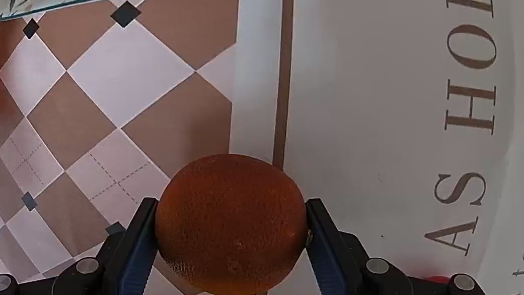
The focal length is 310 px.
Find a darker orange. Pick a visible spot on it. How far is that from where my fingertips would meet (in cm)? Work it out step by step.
Where the fingertips would meet: pixel (233, 211), depth ≈ 12.9 cm
Darker orange: pixel (231, 227), depth ≈ 8.7 cm
Ahead = object depth - fingertip depth = 8.7 - 12.9 = -4.2 cm
Right of the fingertips ≈ -0.1 cm
Down from the fingertips ≈ -0.7 cm
Total distance = sqrt(ahead^2 + right^2 + down^2) = sqrt((-4.2)^2 + (-0.1)^2 + (-0.7)^2) = 4.3 cm
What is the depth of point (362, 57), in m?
0.120
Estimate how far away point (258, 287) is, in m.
0.091
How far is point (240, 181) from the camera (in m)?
0.096
